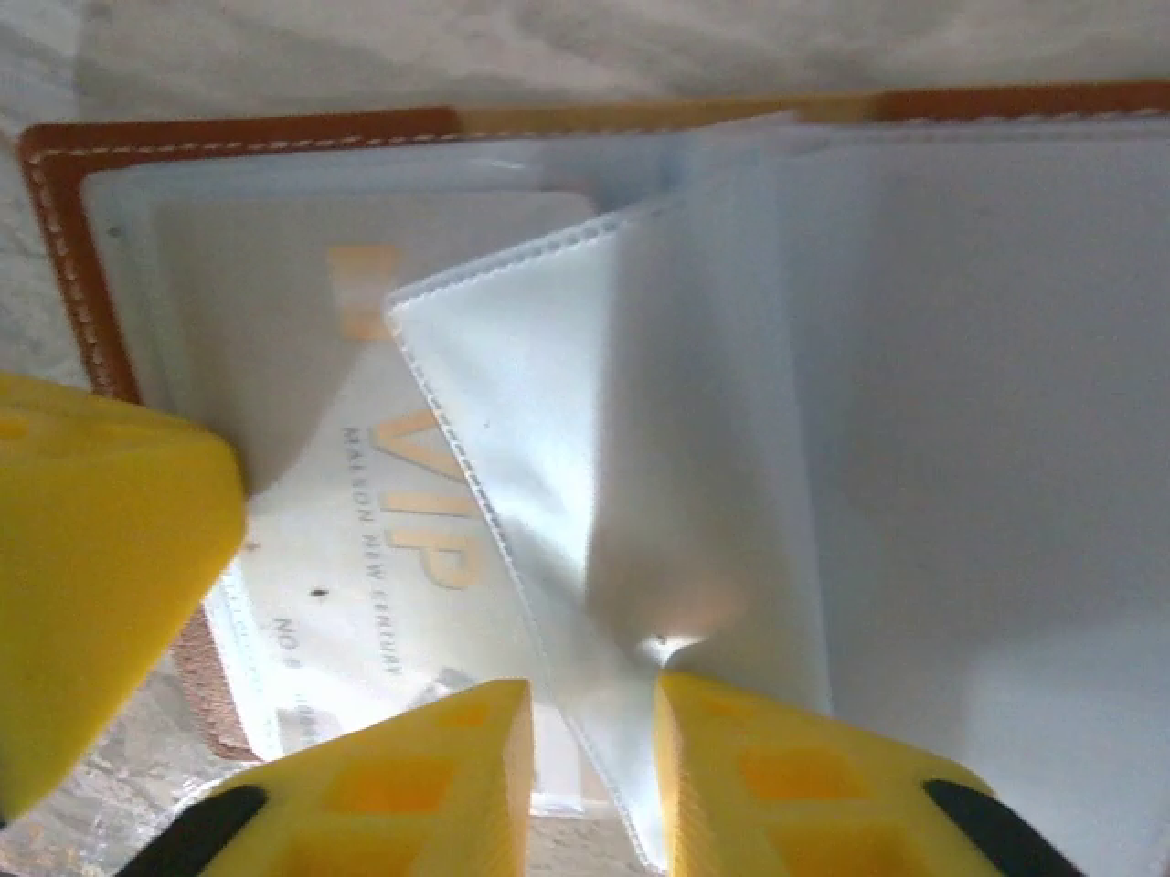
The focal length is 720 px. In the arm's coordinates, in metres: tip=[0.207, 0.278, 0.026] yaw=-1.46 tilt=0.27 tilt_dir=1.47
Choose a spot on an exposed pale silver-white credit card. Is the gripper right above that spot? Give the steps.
Exposed pale silver-white credit card: at (368, 550)
Where the gripper would land: (607, 677)
Gap right in the picture ≈ -0.034 m
Gap up in the picture ≈ 0.016 m
Picture right, in the arm's axes = (cos(yaw), sin(yaw)) = (cos(-1.46), sin(-1.46)) = (0.111, -0.994)
Picture up, in the arm's axes = (-sin(yaw), cos(yaw)) = (0.994, 0.111)
Move = gap right × picture right + gap up × picture up = -0.034 × (0.111, -0.994) + 0.016 × (0.994, 0.111) = (0.012, 0.036) m
Goal = tip + move = (0.207, 0.278) + (0.012, 0.036) = (0.219, 0.314) m
Distance to move = √(0.012² + 0.036²) = 0.038 m
Lined up (within 0.02 m)? 0.038 ≥ 0.02, so no
